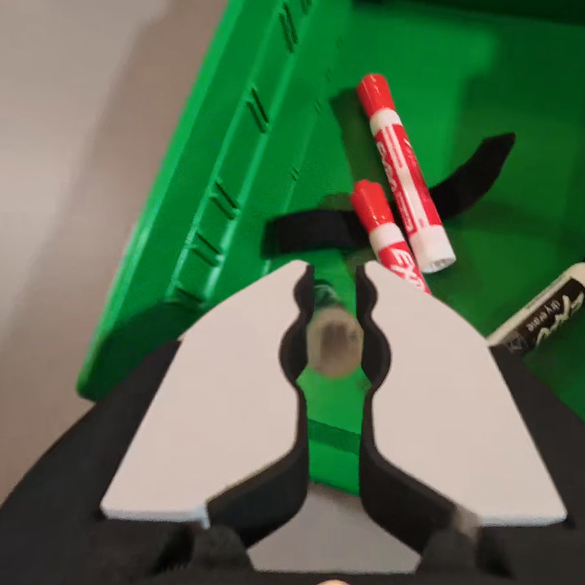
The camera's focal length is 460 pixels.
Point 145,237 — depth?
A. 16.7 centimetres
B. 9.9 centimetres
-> A
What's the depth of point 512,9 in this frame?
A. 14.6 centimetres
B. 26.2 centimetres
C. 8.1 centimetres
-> B
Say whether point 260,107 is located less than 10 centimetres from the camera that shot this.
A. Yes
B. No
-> B
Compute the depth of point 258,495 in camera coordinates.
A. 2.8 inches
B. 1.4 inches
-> A
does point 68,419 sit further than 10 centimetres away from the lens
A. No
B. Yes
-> B
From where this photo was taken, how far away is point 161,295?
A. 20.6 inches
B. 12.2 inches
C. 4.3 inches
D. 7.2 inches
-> D
